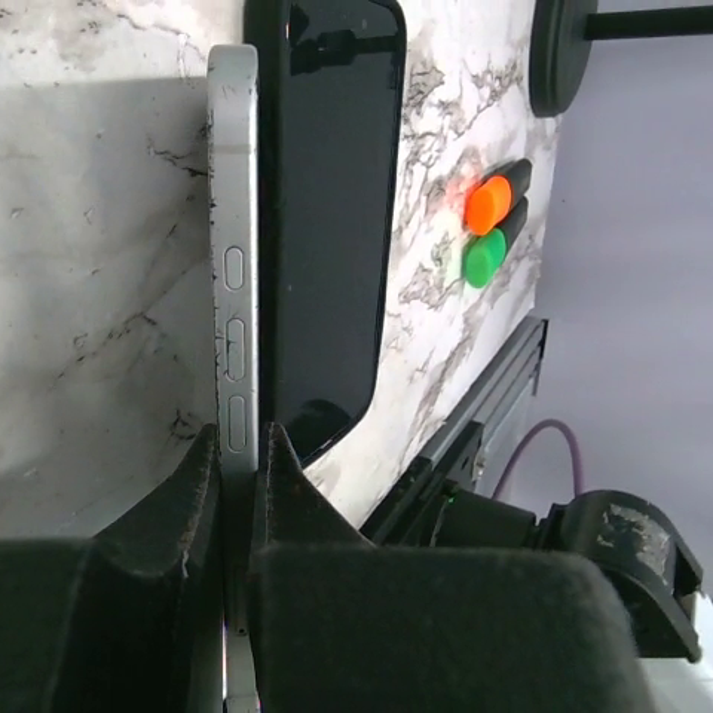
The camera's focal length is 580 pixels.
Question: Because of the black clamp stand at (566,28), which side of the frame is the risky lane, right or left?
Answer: right

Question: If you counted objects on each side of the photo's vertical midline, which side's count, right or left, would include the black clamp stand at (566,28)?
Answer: right

